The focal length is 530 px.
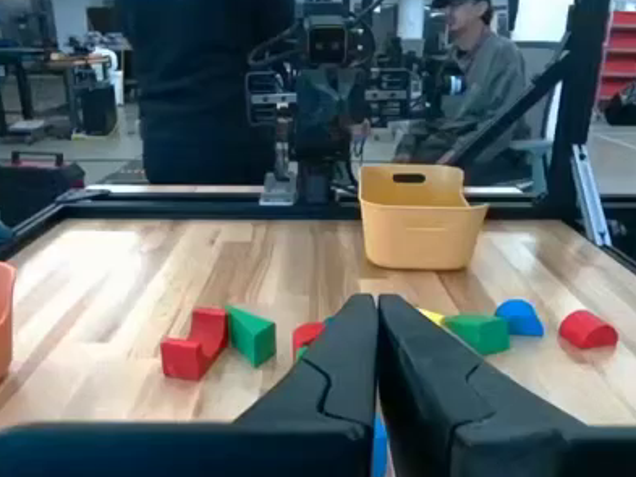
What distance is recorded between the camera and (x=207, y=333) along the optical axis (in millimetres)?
437

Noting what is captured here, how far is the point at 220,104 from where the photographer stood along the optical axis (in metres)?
1.029

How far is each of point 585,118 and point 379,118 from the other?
31.2 cm

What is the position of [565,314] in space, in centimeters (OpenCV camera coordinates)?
(23.4, 7.2, 48.9)

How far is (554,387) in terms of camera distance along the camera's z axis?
386 mm

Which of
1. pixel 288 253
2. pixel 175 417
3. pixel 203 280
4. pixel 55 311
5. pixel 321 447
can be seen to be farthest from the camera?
pixel 288 253

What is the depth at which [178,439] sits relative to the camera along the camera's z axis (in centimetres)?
3.6

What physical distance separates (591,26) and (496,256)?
33.2 cm

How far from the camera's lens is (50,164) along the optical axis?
10.655ft

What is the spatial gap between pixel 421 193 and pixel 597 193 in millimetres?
236

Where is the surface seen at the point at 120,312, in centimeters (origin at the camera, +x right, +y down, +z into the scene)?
(-18.6, 7.0, 50.1)

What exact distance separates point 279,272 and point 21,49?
484.2cm

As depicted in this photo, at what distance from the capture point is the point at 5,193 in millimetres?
3190

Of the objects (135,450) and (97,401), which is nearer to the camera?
(135,450)

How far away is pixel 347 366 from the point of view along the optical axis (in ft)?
0.240

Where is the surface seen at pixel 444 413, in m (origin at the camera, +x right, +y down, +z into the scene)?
(0.015, 0.021, 0.064)

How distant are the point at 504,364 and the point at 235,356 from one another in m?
0.216

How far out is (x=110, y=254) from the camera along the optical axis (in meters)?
0.634

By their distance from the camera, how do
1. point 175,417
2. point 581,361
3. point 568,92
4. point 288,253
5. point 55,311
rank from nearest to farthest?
point 175,417 → point 581,361 → point 55,311 → point 288,253 → point 568,92

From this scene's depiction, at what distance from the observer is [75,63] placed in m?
4.546

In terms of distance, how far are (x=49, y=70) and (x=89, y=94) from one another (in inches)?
15.32

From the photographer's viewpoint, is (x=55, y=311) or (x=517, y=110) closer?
(x=55, y=311)

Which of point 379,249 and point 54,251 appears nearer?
point 379,249
